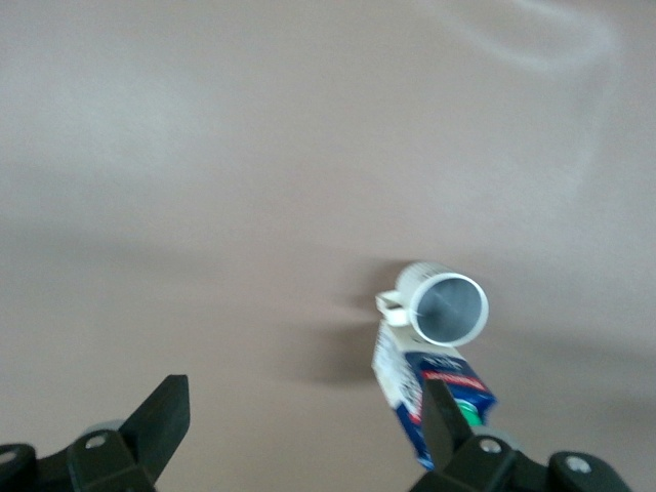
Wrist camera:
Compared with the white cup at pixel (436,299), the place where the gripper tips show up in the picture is lower.
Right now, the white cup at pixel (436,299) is 15.4 inches from the gripper tips.
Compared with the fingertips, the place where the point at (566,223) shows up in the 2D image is higher.
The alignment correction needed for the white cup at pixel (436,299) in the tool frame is 5.8 inches right and 1.4 inches down.
